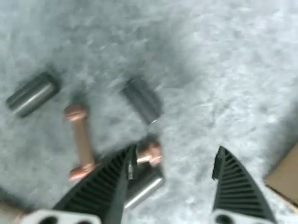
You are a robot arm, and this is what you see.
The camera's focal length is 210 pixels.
Query: What's the difference between how far the spot at (157, 27) is and how far the spot at (95, 173) is from the camera?
1. 15 cm 2. 62 cm 3. 7 cm 4. 30 cm
Result: 3
Query: please estimate depth for the loose bolt at (80, 142)
1. 8 cm 2. 78 cm 3. 36 cm 4. 16 cm
Result: 4
Query: So how far away from us is the spot at (7, 189) in this picture?
1. 17 cm 2. 33 cm
Result: 1
Query: I want to know how far the spot at (29, 50) is from the camera.
1. 8 cm 2. 16 cm 3. 2 cm 4. 4 cm
Result: 2
Query: Find the distance between the spot at (24, 19) and the camera.
1. 16 cm 2. 33 cm
Result: 1
Query: Report the depth value at the spot at (114, 150).
1. 17 cm 2. 10 cm 3. 49 cm 4. 29 cm
Result: 1
